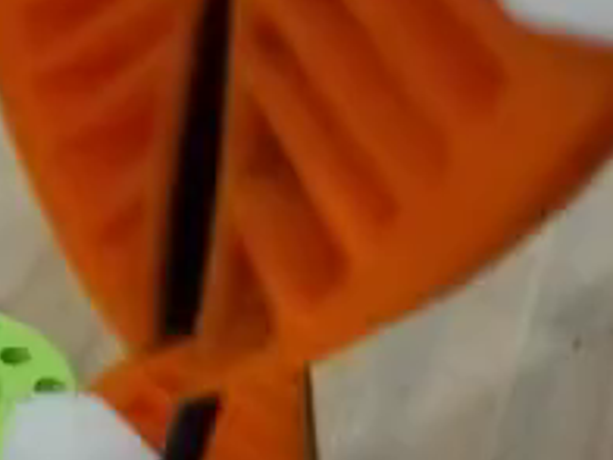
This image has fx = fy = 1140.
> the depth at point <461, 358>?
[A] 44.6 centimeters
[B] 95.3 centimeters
[A] 44.6 centimeters
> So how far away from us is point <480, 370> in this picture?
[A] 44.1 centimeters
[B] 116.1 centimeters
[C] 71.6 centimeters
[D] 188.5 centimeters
[A] 44.1 centimeters
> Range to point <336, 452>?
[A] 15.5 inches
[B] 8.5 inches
[A] 15.5 inches
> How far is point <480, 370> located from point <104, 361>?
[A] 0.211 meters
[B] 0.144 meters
[B] 0.144 meters
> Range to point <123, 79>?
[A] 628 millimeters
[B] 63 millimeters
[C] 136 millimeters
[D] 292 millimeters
[C] 136 millimeters
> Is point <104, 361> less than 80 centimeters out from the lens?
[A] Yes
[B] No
[A] Yes
